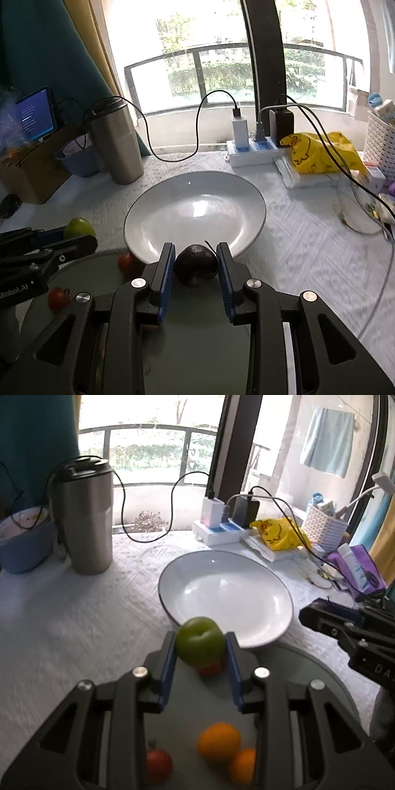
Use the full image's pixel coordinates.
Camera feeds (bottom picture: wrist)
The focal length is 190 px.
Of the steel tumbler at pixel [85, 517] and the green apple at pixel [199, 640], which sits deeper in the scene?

the steel tumbler

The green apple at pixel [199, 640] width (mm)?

30 millimeters

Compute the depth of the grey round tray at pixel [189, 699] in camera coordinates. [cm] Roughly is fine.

15 centimeters

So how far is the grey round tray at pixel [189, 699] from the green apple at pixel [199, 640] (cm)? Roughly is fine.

9 centimeters

